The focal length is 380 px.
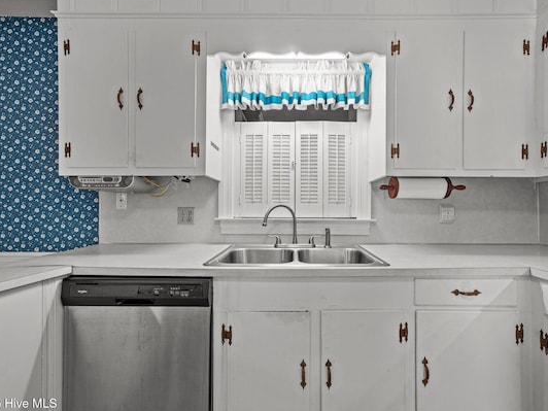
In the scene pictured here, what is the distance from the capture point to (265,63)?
244 centimetres

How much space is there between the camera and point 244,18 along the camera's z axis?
2.17 meters

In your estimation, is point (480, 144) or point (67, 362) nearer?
point (67, 362)

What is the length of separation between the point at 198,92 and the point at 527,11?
1908 mm

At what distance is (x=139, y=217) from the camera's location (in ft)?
8.54

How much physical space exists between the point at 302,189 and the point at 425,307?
1.15 meters

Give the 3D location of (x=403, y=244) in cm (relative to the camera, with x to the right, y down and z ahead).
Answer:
(86, 26, 250)

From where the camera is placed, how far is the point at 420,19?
212 centimetres

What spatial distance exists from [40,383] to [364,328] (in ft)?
4.59

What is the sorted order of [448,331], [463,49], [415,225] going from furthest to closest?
[415,225]
[463,49]
[448,331]

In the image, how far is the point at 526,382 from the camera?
167 centimetres

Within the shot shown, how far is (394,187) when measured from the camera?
2306mm

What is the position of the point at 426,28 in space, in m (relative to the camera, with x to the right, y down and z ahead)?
(0.86, -1.00, 2.12)

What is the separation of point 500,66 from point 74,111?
2411 millimetres

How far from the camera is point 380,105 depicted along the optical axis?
2.23m

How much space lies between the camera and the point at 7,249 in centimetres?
265

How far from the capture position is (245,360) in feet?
5.66

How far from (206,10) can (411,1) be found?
3.80 feet

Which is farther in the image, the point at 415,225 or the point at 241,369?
the point at 415,225

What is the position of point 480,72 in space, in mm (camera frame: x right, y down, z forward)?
(1164, -749, 2104)

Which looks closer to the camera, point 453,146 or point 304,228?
point 453,146

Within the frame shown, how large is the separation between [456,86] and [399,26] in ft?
1.54

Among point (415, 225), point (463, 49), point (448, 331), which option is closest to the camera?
point (448, 331)
